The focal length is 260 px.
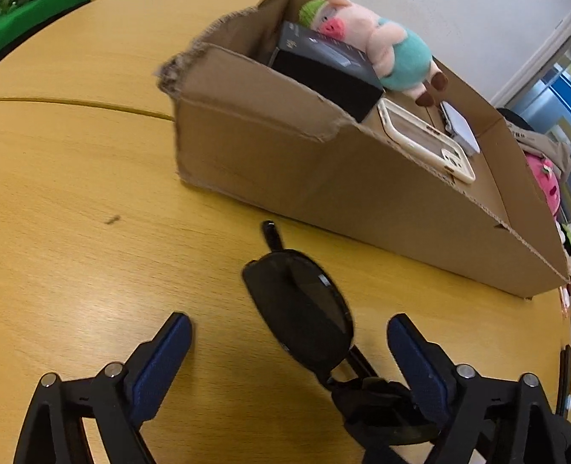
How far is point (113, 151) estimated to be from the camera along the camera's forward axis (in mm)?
145

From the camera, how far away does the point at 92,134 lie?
0.144m

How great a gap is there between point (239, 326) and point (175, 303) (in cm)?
3.5

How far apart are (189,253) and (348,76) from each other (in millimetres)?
180

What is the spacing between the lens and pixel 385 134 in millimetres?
239

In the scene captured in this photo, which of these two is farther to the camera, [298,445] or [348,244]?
[348,244]

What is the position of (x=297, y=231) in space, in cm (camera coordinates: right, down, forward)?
(0.7, -0.1, 16.1)

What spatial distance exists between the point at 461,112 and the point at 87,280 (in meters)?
0.561

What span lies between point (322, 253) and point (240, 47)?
0.152 metres

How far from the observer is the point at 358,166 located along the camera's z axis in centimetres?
10.2

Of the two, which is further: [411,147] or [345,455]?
[411,147]

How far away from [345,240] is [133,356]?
140mm

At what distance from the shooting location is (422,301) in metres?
0.169

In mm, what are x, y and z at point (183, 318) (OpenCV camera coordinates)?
(-46, 38, 106)

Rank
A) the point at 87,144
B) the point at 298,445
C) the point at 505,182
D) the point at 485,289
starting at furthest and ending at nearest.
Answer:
the point at 505,182
the point at 485,289
the point at 87,144
the point at 298,445

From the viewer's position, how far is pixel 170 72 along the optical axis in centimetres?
8.1

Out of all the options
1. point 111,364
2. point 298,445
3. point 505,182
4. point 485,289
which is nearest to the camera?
point 111,364

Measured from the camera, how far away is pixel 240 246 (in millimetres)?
146

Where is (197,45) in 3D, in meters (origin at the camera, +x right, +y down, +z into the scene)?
(-0.033, -0.070, 0.076)

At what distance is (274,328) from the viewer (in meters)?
0.126

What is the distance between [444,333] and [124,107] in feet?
1.013

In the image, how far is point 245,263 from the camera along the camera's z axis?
0.143 metres

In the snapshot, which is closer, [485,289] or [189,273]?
[189,273]
